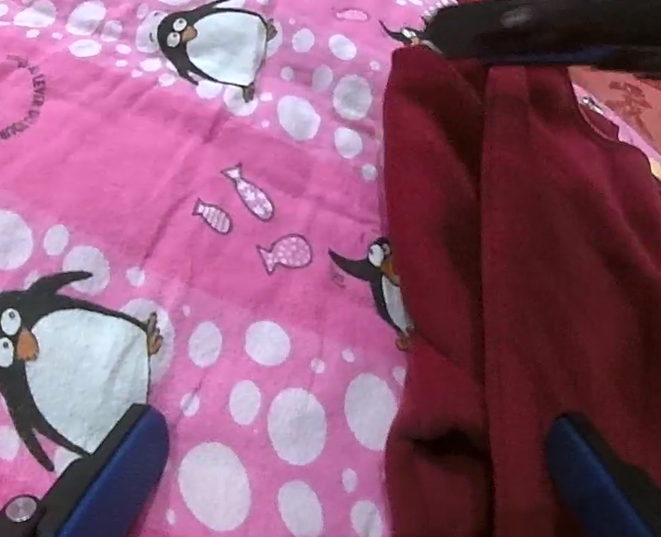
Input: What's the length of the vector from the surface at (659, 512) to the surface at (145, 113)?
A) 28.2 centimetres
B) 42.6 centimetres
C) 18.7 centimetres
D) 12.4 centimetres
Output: C)
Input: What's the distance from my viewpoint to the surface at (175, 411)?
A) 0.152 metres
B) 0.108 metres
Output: B)
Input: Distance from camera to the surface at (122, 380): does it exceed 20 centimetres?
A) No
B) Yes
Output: A)
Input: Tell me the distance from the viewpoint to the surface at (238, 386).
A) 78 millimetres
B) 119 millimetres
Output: B)
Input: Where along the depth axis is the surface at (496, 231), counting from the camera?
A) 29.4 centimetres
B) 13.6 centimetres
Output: B)
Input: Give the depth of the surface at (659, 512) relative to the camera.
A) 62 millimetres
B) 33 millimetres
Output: A)
